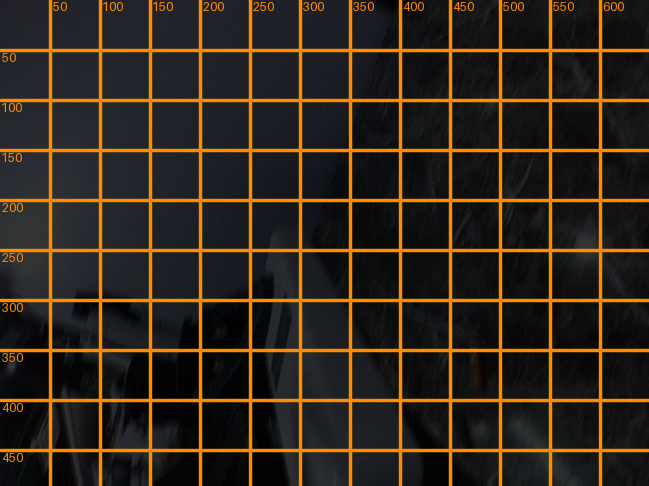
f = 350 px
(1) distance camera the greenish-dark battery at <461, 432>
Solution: Approx. 26.6 cm.
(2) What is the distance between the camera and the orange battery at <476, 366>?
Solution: Approx. 27.4 cm.
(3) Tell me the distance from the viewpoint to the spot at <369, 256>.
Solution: Approx. 51.5 cm.
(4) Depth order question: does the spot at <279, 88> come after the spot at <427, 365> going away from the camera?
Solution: Yes.
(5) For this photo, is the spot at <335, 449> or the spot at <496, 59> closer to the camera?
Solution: The spot at <335, 449>.
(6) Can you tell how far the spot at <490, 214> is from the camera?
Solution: Approx. 31.2 cm.
